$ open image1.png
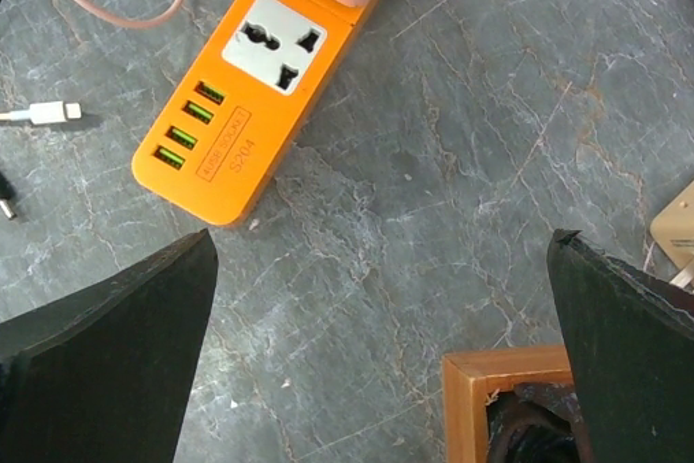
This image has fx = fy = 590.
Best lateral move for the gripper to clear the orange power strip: right.
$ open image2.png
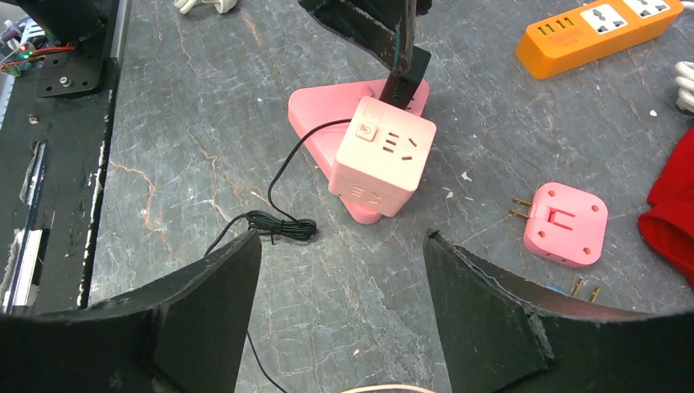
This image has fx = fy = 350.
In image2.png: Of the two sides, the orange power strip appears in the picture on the right.
